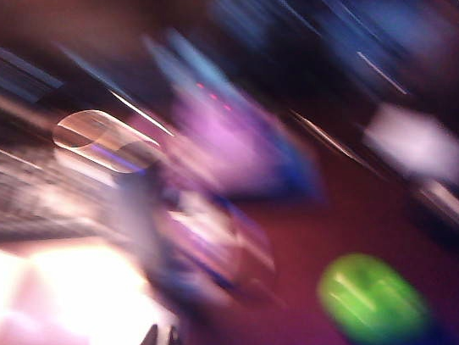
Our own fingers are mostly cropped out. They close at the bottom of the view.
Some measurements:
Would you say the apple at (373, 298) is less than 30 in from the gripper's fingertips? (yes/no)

Yes

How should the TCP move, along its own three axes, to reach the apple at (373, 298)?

6.5 in to the right, then 7.4 in down, then 7.6 in forward

